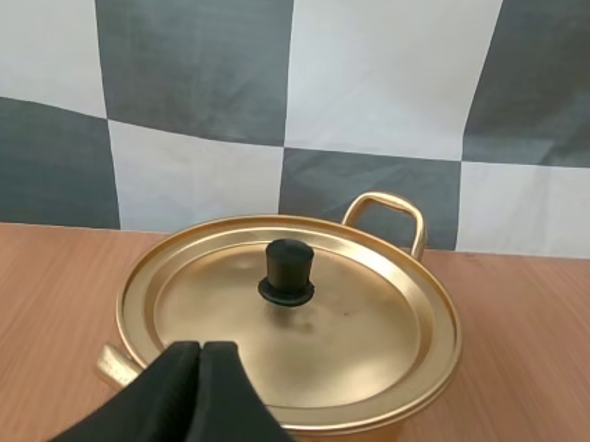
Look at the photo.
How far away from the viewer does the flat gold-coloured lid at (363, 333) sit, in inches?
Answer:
I'd estimate 10.0 inches.
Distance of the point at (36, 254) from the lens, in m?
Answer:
Roughly 0.407 metres.
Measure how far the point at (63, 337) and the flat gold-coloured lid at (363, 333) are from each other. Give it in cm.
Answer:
About 19.5 centimetres.
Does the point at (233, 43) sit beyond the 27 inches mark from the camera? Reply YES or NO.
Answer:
NO.
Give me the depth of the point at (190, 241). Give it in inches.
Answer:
The camera is 12.3 inches from the point at (190, 241).
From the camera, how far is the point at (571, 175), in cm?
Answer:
Its depth is about 48.3 centimetres.
